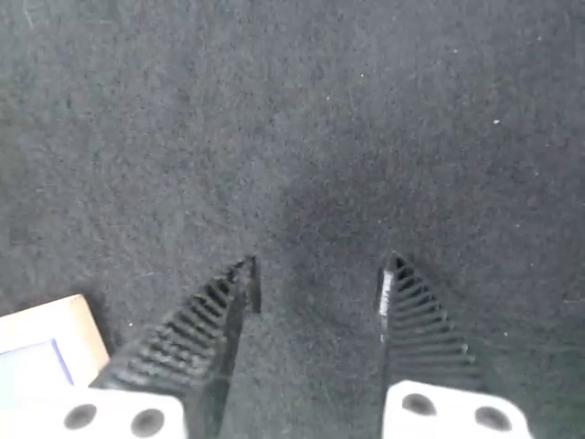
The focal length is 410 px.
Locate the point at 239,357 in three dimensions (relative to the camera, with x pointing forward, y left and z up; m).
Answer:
(0.146, 0.017, -0.051)

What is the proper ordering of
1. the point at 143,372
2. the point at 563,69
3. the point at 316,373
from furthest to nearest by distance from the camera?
the point at 316,373, the point at 563,69, the point at 143,372

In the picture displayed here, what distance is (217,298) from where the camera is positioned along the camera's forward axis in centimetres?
10.9

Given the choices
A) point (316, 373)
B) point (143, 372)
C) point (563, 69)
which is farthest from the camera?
point (316, 373)

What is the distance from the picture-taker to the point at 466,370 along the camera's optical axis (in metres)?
0.09

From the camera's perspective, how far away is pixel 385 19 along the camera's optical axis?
0.12 metres

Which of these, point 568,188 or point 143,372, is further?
point 568,188

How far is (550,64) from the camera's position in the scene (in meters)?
0.12

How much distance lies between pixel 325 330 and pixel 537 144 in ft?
0.29

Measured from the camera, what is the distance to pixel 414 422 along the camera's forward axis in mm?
71

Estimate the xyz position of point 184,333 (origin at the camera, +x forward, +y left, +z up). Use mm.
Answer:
(96, 24, -28)

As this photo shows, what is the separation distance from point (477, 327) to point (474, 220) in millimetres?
36

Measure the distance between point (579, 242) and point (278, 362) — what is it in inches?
4.11

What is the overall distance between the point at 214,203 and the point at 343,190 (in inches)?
1.67

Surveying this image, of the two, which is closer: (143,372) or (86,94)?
(143,372)

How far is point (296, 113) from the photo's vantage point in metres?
0.13

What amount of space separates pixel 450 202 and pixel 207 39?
0.09m

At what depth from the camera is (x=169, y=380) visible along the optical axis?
8.3 centimetres

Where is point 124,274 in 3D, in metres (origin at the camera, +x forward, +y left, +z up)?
(0.144, 0.056, -0.021)

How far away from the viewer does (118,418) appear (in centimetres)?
7.2

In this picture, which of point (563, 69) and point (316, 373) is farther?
point (316, 373)

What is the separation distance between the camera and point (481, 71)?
0.12 meters

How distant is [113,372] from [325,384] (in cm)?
8.3
